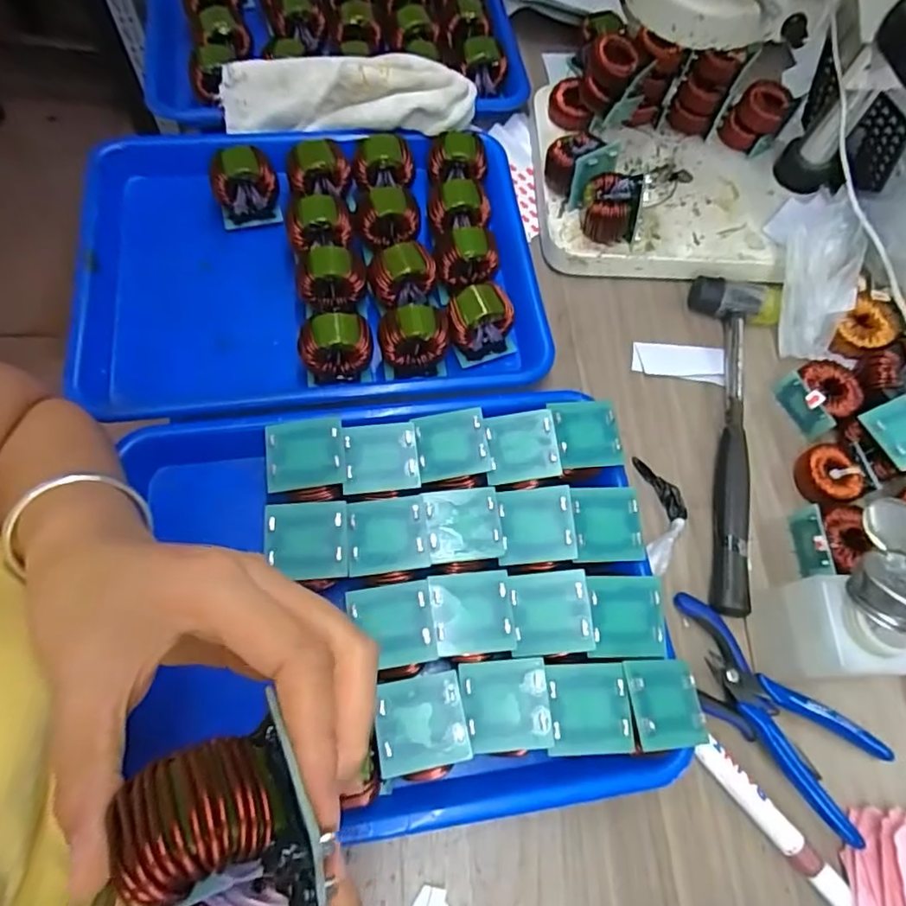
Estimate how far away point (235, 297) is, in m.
0.423
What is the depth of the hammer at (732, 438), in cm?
44.1
